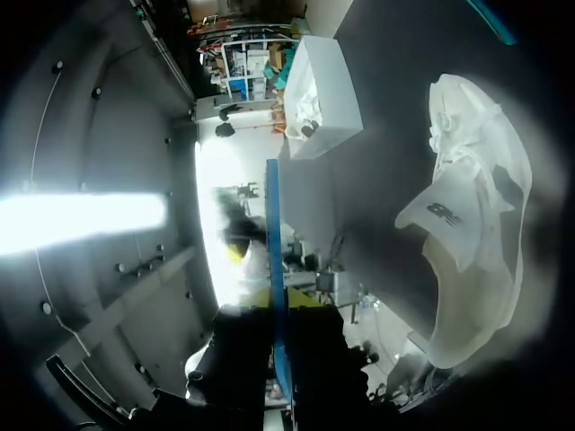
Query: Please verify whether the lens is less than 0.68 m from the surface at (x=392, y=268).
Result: yes
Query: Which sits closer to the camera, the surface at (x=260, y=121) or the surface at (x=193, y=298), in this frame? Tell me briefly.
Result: The surface at (x=193, y=298) is closer.
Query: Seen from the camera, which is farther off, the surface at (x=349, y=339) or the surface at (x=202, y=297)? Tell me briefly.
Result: The surface at (x=202, y=297) is more distant.
